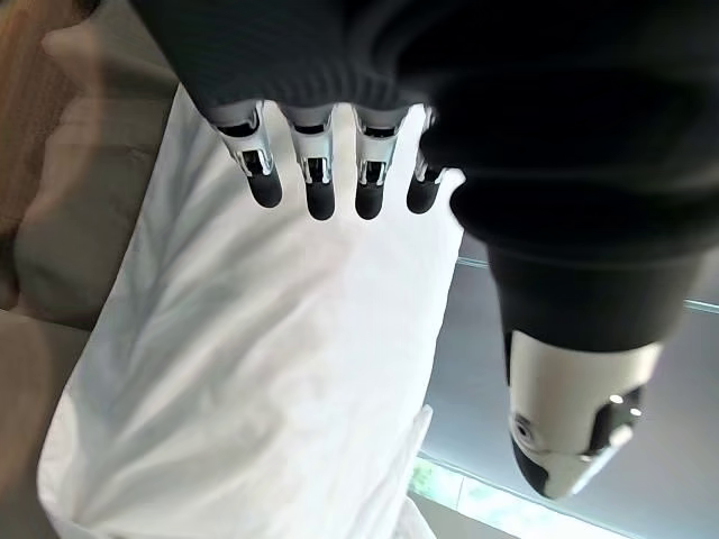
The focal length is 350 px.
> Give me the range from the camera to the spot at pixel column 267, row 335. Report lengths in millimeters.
Looks like 286 mm.
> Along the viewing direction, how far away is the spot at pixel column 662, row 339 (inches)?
2.7 in from the camera.
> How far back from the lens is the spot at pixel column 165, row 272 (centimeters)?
I'd say 28.2 cm.
